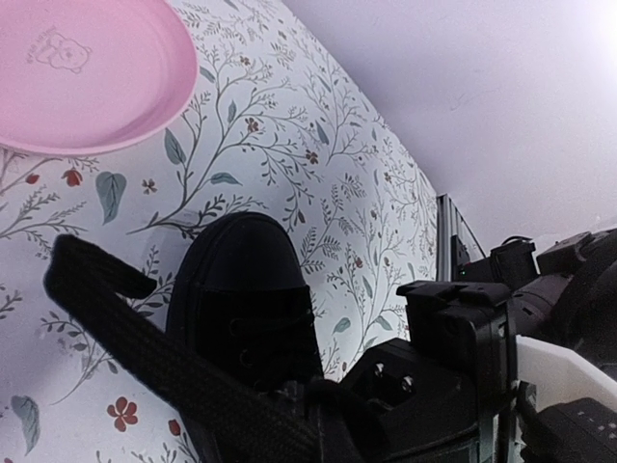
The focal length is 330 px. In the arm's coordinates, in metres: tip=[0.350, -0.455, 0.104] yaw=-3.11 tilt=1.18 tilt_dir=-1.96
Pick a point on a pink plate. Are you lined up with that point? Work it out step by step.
Pink plate: pixel (97, 72)
Spot straight below the gripper: (179, 392)
Offset right in the image ≈ -0.112 m
Offset up in the image ≈ 0.178 m
Image right, in the arm's axes = (cos(yaw), sin(yaw)) = (cos(-3.11), sin(-3.11)) = (-1.000, -0.032)
Image up, in the arm's axes = (-sin(yaw), cos(yaw)) = (0.032, -1.000)
Move = offset right × image right + offset up × image up = -0.112 × (-1.000, -0.032) + 0.178 × (0.032, -1.000) = (0.118, -0.174) m
Goal = tip + move = (0.350, -0.455) + (0.118, -0.174) = (0.468, -0.629) m
Distance to move = √(0.118² + (-0.174)²) = 0.210 m
Lined up (within 0.02 m)? 0.210 ≥ 0.02, so no
